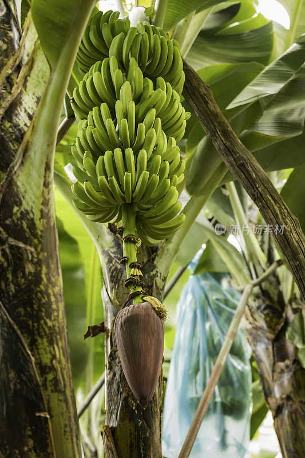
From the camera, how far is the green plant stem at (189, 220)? 231.3 cm
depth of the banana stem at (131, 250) 158.6 cm
